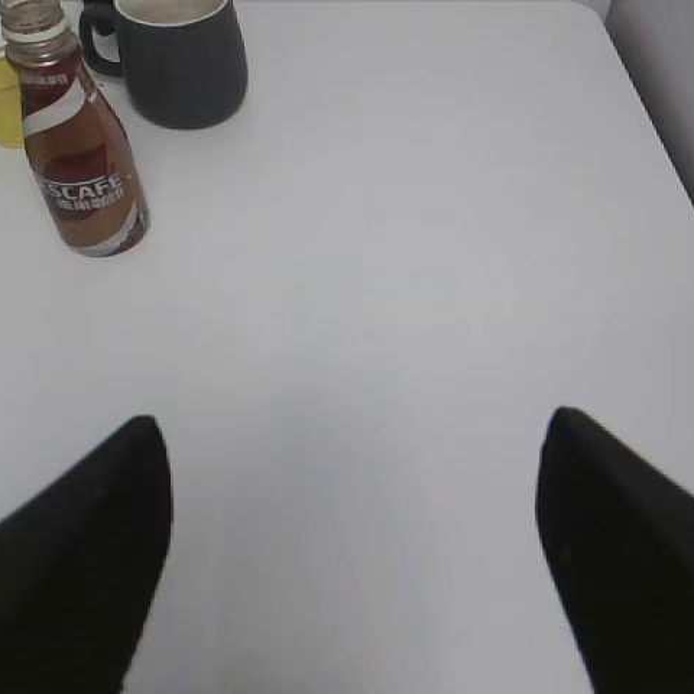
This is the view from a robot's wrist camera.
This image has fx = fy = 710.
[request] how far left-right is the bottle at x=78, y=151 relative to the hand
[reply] 14.4 cm left.
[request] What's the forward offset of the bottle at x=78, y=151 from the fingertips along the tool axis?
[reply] 28.8 cm.
